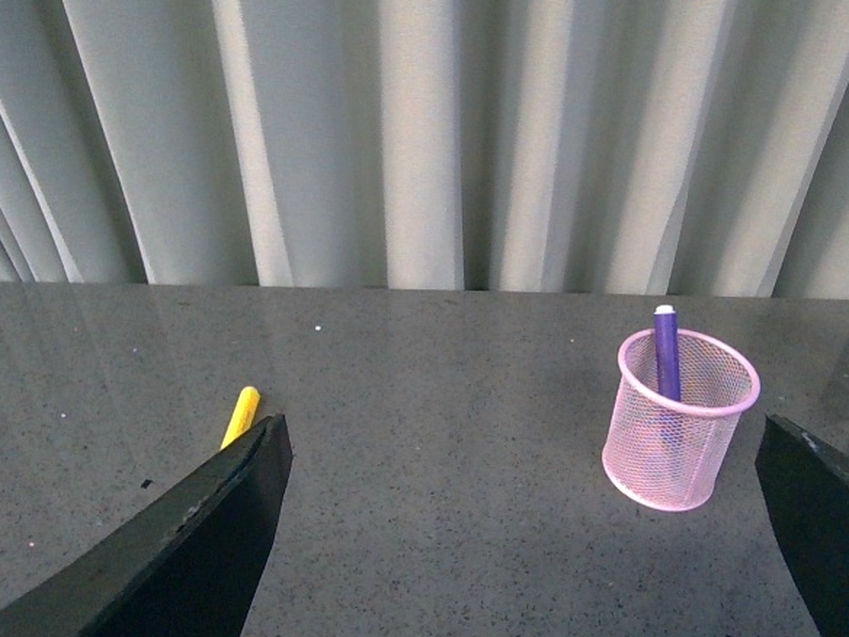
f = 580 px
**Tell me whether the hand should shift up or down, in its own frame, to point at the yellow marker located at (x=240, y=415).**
Move down.

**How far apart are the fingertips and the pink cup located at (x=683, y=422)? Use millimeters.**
roughly 285 mm

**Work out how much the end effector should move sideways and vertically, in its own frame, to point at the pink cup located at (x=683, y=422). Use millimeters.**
Move 125 mm to the right and 163 mm down.

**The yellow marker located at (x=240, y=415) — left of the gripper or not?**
yes

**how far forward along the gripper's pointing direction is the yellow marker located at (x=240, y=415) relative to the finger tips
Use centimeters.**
The yellow marker located at (x=240, y=415): 27.8 cm.

